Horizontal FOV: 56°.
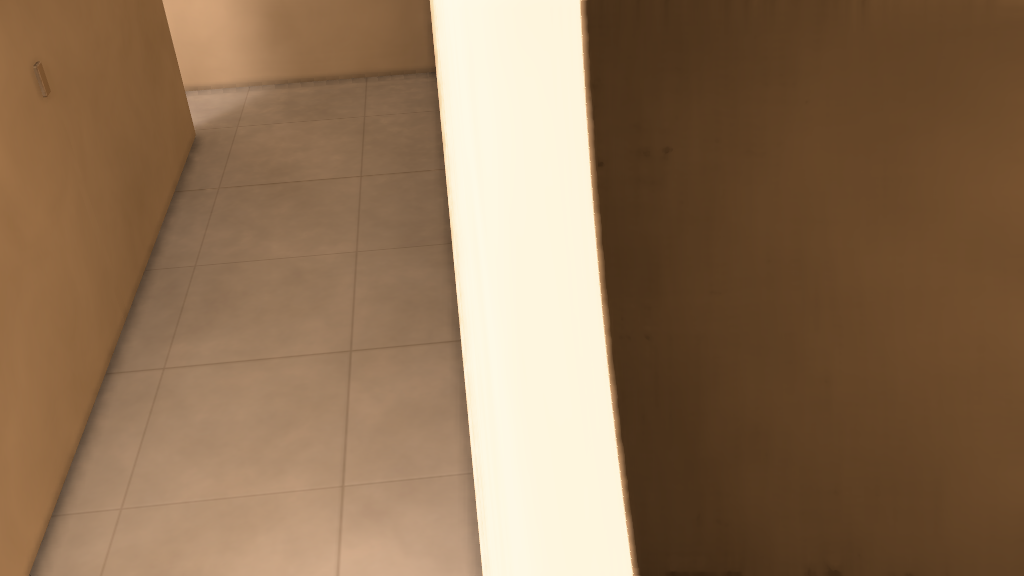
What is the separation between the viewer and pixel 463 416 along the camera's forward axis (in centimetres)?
239.9

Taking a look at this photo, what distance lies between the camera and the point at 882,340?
7.53 inches

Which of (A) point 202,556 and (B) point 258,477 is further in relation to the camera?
(B) point 258,477

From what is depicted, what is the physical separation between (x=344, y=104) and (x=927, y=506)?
3937 millimetres

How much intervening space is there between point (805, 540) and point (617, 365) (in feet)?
0.903

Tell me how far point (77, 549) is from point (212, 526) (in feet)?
0.940

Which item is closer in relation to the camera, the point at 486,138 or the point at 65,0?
the point at 486,138

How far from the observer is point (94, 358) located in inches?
99.01

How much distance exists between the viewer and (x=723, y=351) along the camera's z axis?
1.010 ft

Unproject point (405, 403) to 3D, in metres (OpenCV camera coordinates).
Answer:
(-0.269, 0.292, 2.447)

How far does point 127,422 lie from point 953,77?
252.7 centimetres

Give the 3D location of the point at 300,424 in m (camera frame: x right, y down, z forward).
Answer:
(-0.524, 0.338, 2.399)

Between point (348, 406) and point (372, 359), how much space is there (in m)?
0.189

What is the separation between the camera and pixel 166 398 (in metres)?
2.500

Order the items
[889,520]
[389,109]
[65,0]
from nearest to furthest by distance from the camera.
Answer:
[889,520] < [65,0] < [389,109]

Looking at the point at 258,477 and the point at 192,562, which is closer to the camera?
the point at 192,562

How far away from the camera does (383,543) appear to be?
6.828 feet

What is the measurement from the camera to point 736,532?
312 millimetres

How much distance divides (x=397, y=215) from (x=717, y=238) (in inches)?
116.21

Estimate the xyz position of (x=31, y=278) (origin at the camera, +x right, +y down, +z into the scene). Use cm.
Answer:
(-108.3, -2.1, 218.3)

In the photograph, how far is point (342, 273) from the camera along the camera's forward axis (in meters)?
2.943

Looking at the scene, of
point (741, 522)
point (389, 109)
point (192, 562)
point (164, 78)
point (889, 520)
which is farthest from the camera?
point (389, 109)

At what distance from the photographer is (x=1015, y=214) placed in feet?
0.468
